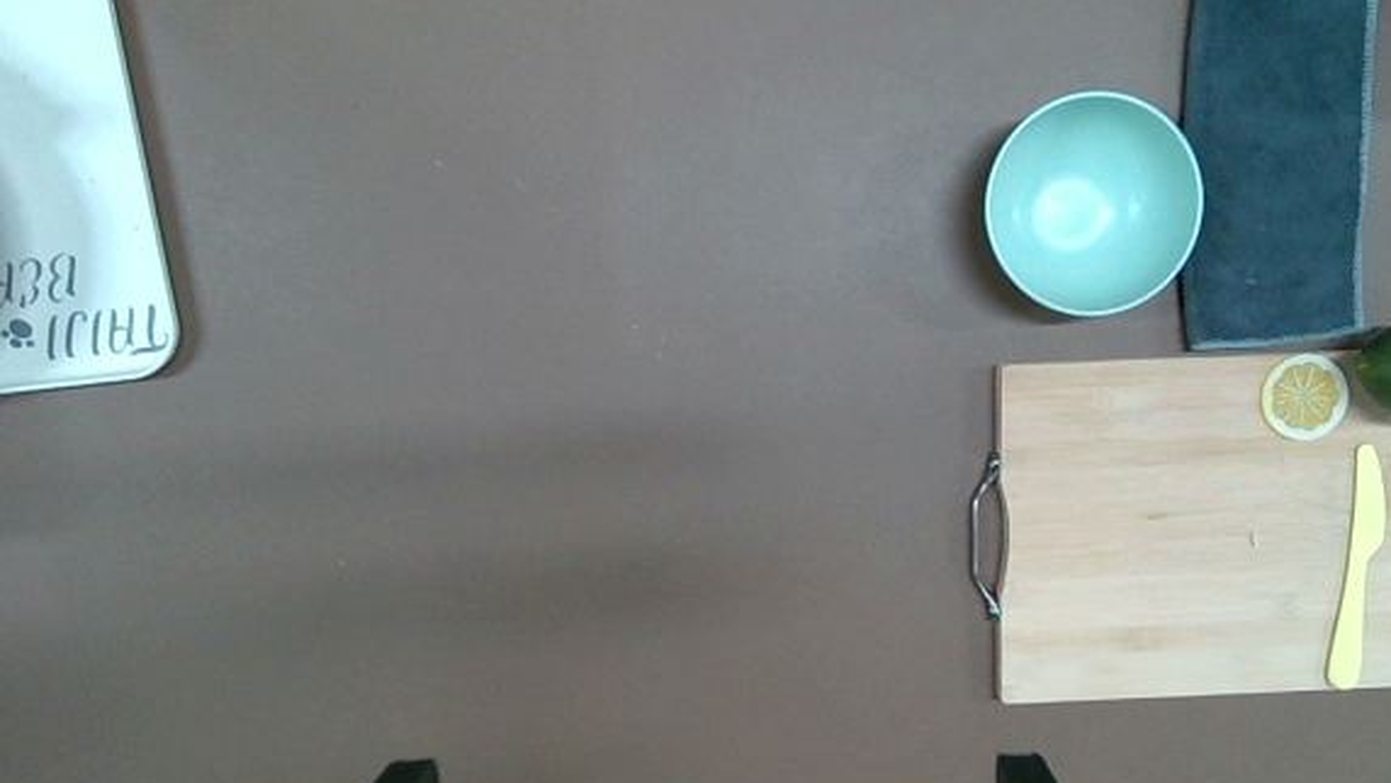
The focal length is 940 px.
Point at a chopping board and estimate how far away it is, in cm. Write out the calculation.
Location: (1175, 533)
Edge pixels: (1234, 355), (1240, 690)
Size in pixels = sqrt((1240 - 1234)**2 + (690 - 355)**2) = 335 px
True size ~ 23.5 cm
Distance = focal length * true size / size in pixels = 940 * 23.5 / 335 = 65.9 cm
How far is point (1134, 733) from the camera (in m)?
0.666
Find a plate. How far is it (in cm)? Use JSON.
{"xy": [88, 317], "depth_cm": 61.1}
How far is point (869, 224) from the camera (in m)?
0.615
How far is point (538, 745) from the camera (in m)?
0.662
